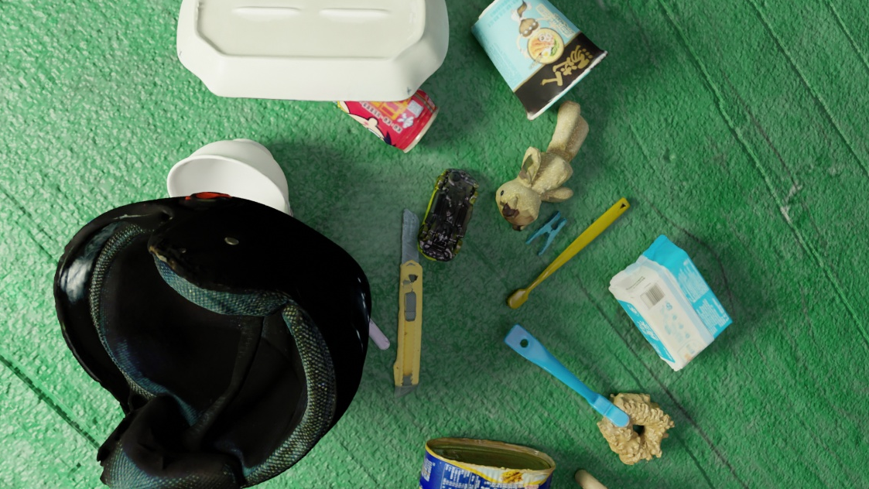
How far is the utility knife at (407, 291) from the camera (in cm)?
77.7
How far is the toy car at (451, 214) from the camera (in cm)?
77.4
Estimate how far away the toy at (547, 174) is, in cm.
79.2
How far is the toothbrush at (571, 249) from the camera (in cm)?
82.2
